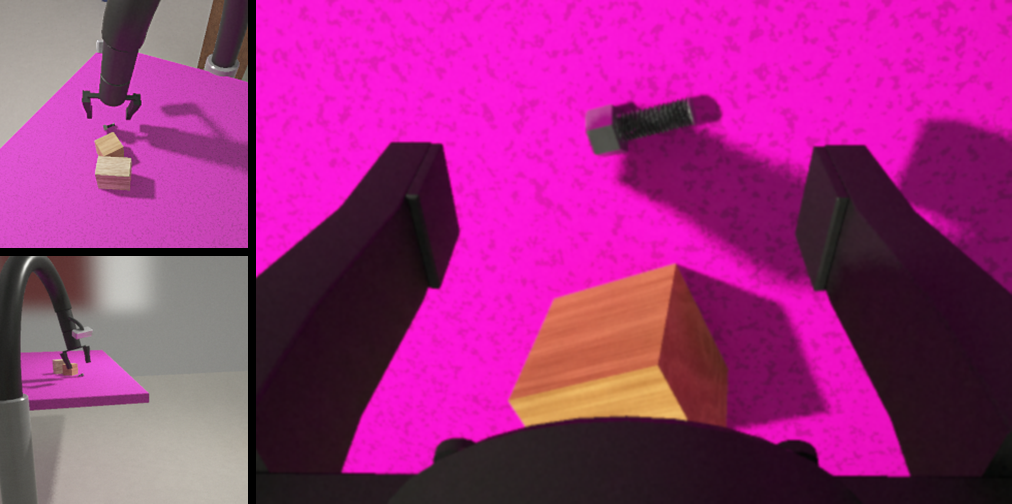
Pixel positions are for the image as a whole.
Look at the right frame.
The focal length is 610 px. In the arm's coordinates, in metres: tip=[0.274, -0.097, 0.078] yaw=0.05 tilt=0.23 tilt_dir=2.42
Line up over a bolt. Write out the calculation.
Bolt: at (625, 126)
Where the gripper would land: (650, 128)
Error right in the image ≈ -0.007 m
Error up in the image ≈ 0.000 m
Image right, in the arm's axes = (cos(yaw), sin(yaw)) = (cos(0.05), sin(0.05)) = (0.999, 0.050)
Image up, in the arm's axes = (-sin(yaw), cos(yaw)) = (-0.050, 0.999)
Move = error right × image right + error up × image up = -0.007 × (0.999, 0.050) + 0.000 × (-0.050, 0.999) = (-0.007, 0.000) m
New position = tip + move = (0.274, -0.097) + (-0.007, 0.000) = (0.267, -0.097) m
Length of the move = √((-0.007)² + 0.000²) = 0.007 m
Already lined up (within 0.02 m)? 0.007 < 0.02, so yes
